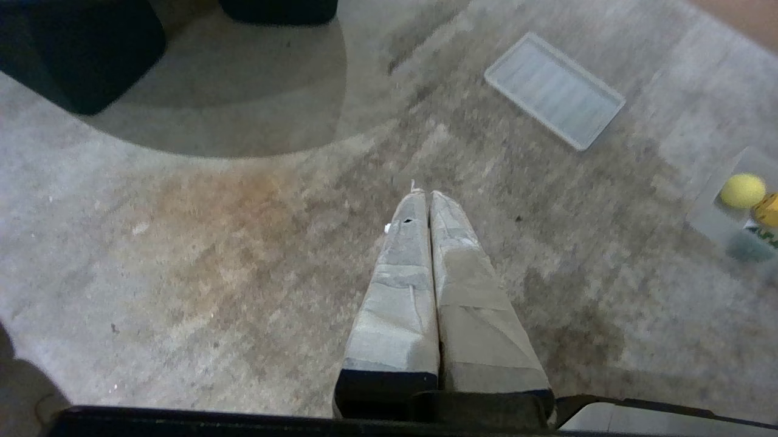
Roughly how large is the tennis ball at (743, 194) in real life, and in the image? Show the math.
Actual size ≈ 6.7 cm
Endpoints: (743, 173), (743, 208)
Size in pixels = 208 - 173 = 35 px
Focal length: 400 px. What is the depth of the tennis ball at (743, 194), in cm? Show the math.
Depth = focal length * actual size / size in pixels = 400 * 6.7 / 35 = 76.6 cm
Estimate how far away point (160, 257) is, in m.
0.676
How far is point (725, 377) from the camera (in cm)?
67.1
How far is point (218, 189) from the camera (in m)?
0.728
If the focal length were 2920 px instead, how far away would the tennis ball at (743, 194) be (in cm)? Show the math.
Depth = focal length * actual size / size in pixels = 2920 * 6.7 / 35 = 559.0 cm
